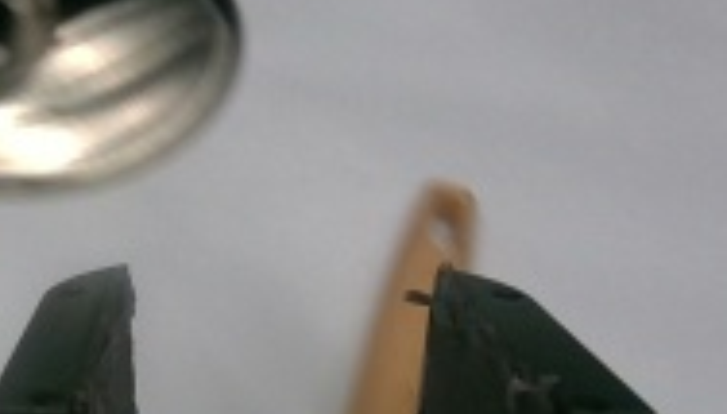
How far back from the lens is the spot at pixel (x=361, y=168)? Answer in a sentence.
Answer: Relative to the camera, the spot at pixel (x=361, y=168) sits at a depth of 284 mm.
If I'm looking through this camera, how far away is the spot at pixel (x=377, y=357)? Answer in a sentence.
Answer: Measured from the camera, the spot at pixel (x=377, y=357) is 221 mm away.
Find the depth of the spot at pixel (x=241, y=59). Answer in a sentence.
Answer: The range from the camera to the spot at pixel (x=241, y=59) is 306 mm.
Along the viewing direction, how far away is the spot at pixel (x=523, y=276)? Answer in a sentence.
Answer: Looking through the camera, the spot at pixel (x=523, y=276) is about 267 mm away.
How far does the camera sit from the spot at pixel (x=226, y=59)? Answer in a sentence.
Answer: The distance from the camera to the spot at pixel (x=226, y=59) is 302 mm.
